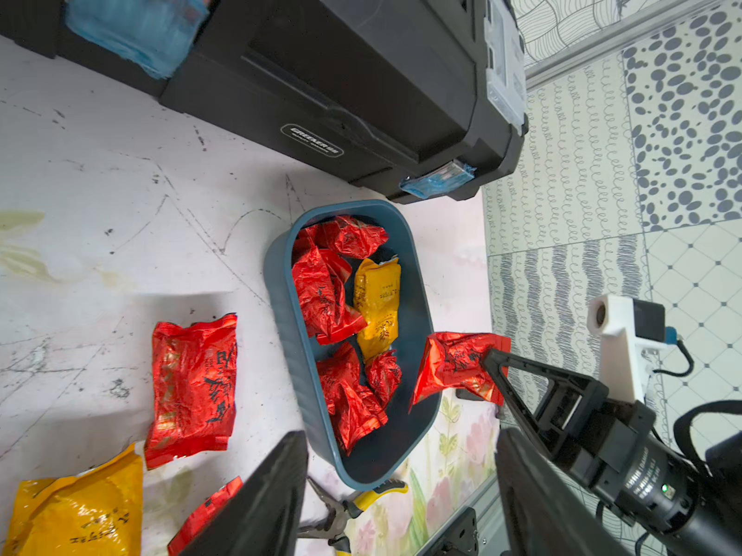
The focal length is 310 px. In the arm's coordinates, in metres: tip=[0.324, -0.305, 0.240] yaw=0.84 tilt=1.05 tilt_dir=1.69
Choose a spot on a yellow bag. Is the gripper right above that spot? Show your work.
Yellow bag: at (79, 516)
Going straight down, the gripper lands at: (193, 395)
Offset right in the picture ≈ -0.049 m
Offset up in the picture ≈ -0.052 m
Picture right, in the arm's axes = (cos(yaw), sin(yaw)) = (cos(0.84), sin(0.84)) = (0.667, 0.745)
Picture up, in the arm's axes = (-sin(yaw), cos(yaw)) = (-0.745, 0.667)
Move = offset right * picture right + offset up * picture up = -0.049 * (0.667, 0.745) + (-0.052) * (-0.745, 0.667) = (0.006, -0.071) m
New position = tip + move = (0.324, -0.305) + (0.006, -0.071) = (0.330, -0.376) m
Distance to move = sqrt(0.006^2 + (-0.071)^2) = 0.071 m
Lined up (within 0.02 m)? 0.071 >= 0.02, so no
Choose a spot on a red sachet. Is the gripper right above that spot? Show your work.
Red sachet: at (196, 352)
Going straight down, the gripper lands at: (193, 395)
Offset right in the picture ≈ -0.001 m
Offset up in the picture ≈ 0.027 m
Picture right, in the arm's axes = (cos(yaw), sin(yaw)) = (cos(0.84), sin(0.84)) = (0.667, 0.745)
Picture up, in the arm's axes = (-sin(yaw), cos(yaw)) = (-0.745, 0.667)
Move = offset right * picture right + offset up * picture up = -0.001 * (0.667, 0.745) + 0.027 * (-0.745, 0.667) = (-0.021, 0.017) m
New position = tip + move = (0.324, -0.305) + (-0.021, 0.017) = (0.303, -0.288) m
Distance to move = sqrt((-0.021)^2 + 0.017^2) = 0.027 m
Lined up (within 0.02 m)? 0.027 >= 0.02, so no
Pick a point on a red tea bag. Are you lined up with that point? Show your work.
Red tea bag: at (381, 369)
Going straight down, the gripper lands at: (193, 395)
Offset right in the picture ≈ 0.166 m
Offset up in the picture ≈ 0.010 m
Picture right, in the arm's axes = (cos(yaw), sin(yaw)) = (cos(0.84), sin(0.84)) = (0.667, 0.745)
Picture up, in the arm's axes = (-sin(yaw), cos(yaw)) = (-0.745, 0.667)
Move = offset right * picture right + offset up * picture up = 0.166 * (0.667, 0.745) + 0.010 * (-0.745, 0.667) = (0.103, 0.130) m
New position = tip + move = (0.324, -0.305) + (0.103, 0.130) = (0.427, -0.175) m
Distance to move = sqrt(0.103^2 + 0.130^2) = 0.166 m
Lined up (within 0.02 m)? 0.166 >= 0.02, so no
